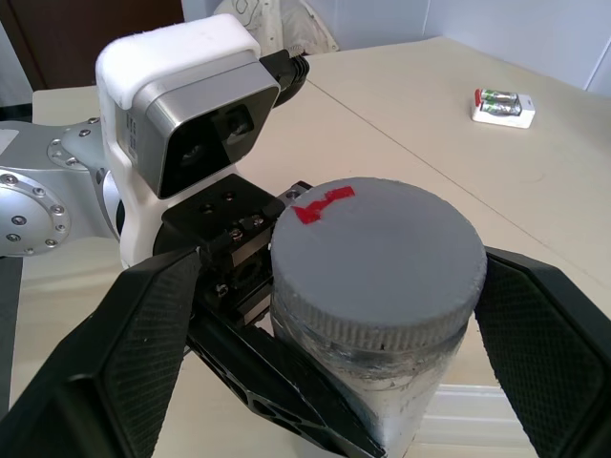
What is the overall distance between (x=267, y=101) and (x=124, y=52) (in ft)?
0.133

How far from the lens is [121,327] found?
0.061 metres

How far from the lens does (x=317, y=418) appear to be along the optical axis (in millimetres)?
91

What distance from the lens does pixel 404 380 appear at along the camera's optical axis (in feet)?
0.266

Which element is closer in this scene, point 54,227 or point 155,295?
point 155,295

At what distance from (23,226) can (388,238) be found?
176mm

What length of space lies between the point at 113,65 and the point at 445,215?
0.088m

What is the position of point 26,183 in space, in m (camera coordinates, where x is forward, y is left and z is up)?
(0.167, 0.121, 0.019)

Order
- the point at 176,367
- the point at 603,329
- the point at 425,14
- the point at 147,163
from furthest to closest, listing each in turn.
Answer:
the point at 425,14, the point at 147,163, the point at 176,367, the point at 603,329

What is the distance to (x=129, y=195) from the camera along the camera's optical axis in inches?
4.86

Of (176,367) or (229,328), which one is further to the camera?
(229,328)

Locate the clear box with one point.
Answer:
[474,426]

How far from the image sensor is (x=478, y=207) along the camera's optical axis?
0.370m

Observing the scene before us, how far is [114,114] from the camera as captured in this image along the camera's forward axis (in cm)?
10.1

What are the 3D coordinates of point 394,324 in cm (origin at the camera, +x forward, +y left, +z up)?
(7.0, -1.8, -1.8)

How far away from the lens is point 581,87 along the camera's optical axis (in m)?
0.633

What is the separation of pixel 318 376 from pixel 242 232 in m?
0.052

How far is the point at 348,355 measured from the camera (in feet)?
0.254

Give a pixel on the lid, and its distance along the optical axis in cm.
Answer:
(373,256), 8.2 cm
